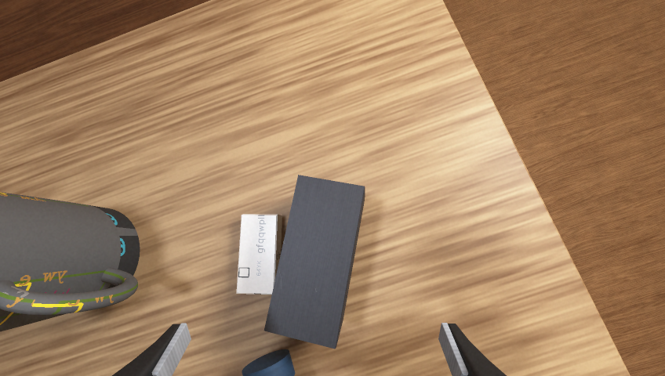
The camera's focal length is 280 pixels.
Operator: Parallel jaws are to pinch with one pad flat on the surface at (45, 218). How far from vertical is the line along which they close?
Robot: Approx. 89°.
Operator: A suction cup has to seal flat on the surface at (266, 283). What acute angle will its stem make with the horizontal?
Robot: Approx. 90°.
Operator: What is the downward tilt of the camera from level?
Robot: Approx. 78°.
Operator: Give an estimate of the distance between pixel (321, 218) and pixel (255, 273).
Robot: Approx. 8 cm.
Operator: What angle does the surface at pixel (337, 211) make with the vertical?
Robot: Approx. 90°.
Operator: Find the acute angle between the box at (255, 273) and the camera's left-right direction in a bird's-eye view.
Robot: Approx. 90°.
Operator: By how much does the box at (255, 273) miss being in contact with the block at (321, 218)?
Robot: Approx. 1 cm.
